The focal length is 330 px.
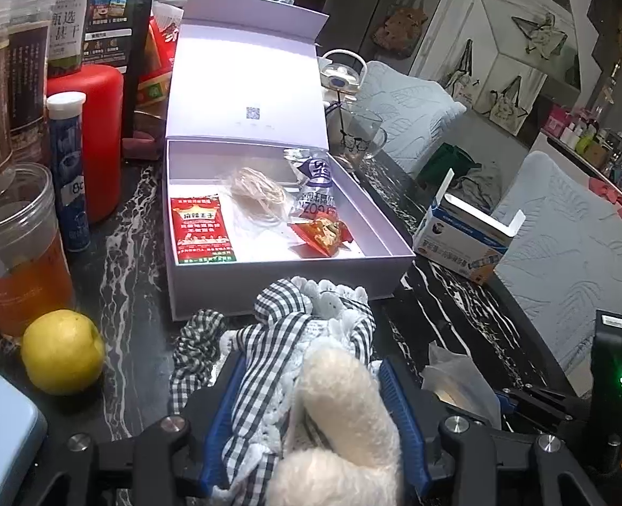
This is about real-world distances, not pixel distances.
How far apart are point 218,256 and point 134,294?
0.085 metres

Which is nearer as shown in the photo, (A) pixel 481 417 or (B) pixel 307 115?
(A) pixel 481 417

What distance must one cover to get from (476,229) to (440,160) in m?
1.946

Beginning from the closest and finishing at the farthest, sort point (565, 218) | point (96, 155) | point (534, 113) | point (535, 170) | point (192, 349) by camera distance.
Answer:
point (192, 349) < point (96, 155) < point (565, 218) < point (535, 170) < point (534, 113)

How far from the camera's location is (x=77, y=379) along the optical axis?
14.9cm

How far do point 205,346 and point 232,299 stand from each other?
9.8 centimetres

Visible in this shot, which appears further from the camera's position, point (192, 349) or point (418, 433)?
point (192, 349)

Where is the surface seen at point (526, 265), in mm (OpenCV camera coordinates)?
(477, 19, 614)

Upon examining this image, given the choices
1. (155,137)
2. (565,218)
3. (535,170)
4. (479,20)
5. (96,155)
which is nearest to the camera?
(96,155)

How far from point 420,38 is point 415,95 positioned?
1494mm

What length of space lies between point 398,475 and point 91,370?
0.181 meters

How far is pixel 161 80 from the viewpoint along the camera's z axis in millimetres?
355

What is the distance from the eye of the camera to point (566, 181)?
0.586 meters

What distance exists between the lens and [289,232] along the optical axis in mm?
371

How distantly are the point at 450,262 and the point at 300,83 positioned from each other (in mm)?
337

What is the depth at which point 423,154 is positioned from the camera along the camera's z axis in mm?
691

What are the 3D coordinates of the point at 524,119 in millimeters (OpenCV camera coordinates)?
(1784, -1156, 2166)

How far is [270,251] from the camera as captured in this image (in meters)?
0.336

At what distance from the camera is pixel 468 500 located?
0.152 ft

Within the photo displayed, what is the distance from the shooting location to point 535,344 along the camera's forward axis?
362 millimetres

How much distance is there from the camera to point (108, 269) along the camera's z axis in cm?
25.6

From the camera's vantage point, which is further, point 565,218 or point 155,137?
point 565,218

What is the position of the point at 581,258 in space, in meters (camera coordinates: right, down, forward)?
(0.577, -0.001, 0.526)
